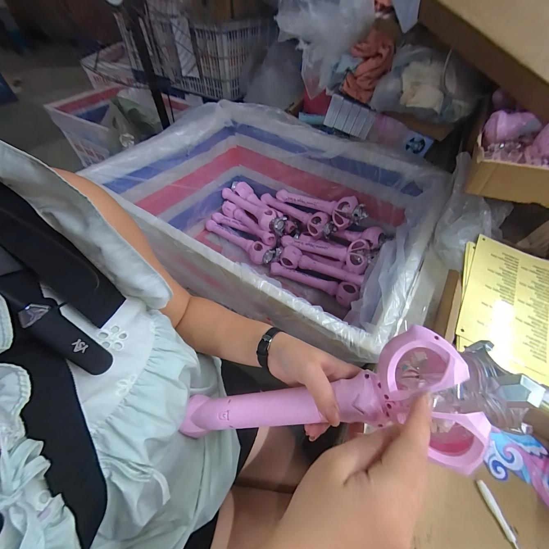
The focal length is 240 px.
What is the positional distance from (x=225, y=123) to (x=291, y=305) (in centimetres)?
75.1

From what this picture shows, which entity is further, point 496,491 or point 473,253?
point 473,253

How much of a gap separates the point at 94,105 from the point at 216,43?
1.018m

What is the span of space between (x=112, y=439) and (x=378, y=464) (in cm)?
21.6

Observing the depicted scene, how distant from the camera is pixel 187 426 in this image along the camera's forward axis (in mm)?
313

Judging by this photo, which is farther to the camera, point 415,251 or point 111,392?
point 415,251

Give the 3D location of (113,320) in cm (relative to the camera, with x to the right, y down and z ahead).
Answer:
(-13.7, 3.9, 20.7)

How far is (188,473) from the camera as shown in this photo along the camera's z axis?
0.998ft

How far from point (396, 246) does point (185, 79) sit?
185.5cm

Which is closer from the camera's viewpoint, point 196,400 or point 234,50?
point 196,400

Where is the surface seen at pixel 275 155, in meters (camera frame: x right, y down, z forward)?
(0.004, -0.442, 0.906)

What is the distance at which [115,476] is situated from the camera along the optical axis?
21.2 cm

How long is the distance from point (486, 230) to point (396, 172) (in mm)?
357

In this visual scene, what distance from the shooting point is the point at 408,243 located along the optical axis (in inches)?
20.37

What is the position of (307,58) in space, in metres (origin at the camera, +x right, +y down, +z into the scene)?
(0.098, -0.631, 0.711)

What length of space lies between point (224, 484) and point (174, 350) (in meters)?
0.231

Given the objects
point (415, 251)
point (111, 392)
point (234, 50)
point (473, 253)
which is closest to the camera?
point (111, 392)

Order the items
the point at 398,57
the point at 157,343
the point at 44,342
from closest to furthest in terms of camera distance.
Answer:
the point at 44,342 → the point at 157,343 → the point at 398,57

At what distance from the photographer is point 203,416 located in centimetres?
31.0

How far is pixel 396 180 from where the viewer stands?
73.8 cm

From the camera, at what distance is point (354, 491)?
0.517 feet

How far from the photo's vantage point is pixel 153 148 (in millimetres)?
713

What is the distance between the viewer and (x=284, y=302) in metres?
0.415
